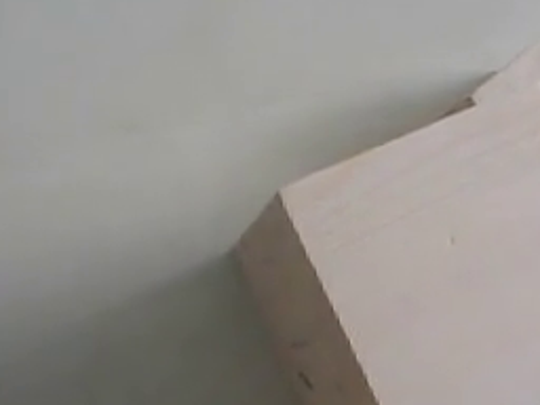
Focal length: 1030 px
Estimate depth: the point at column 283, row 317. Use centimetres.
29.5 centimetres
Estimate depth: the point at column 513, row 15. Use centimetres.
36.7 centimetres
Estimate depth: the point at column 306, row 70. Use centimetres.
34.6 centimetres
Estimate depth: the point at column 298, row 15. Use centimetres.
34.9 centimetres
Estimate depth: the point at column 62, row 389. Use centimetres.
30.8 centimetres
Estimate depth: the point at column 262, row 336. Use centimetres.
32.2 centimetres
